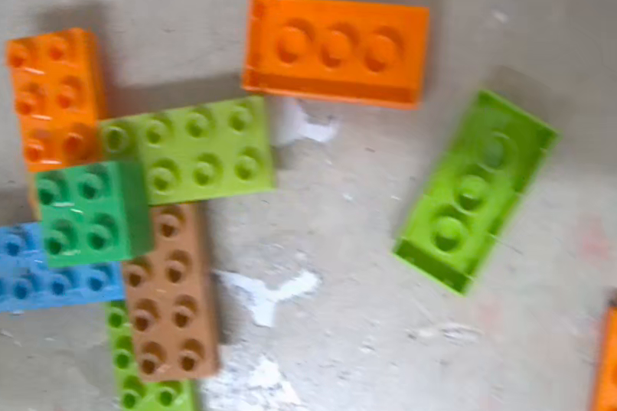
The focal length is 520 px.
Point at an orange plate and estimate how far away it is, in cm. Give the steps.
Pixel: (324, 49)
Endpoints: (248, 40), (424, 59)
Size in pixels = √((424 - 248)² + (59 - 40)²) = 177 px
Actual size ≈ 6.4 cm
Depth = focal length · actual size / size in pixels = 520 · 6.4 / 177 = 18.8 cm
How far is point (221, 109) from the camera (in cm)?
18.7
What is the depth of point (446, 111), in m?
0.196
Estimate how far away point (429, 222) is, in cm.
19.2
